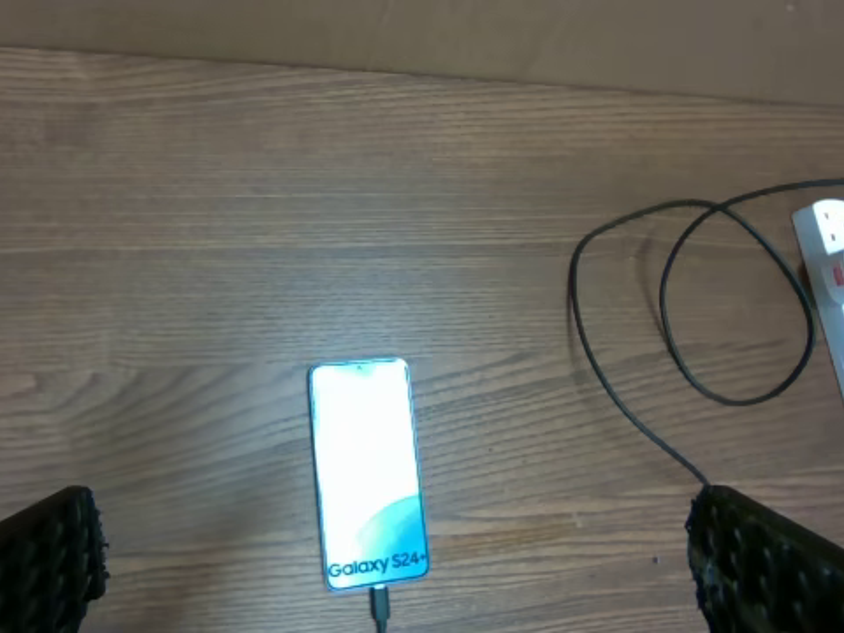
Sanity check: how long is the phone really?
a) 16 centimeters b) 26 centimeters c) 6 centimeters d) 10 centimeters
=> a) 16 centimeters
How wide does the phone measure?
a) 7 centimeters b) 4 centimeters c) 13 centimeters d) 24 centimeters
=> a) 7 centimeters
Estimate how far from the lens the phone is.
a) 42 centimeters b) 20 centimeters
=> a) 42 centimeters
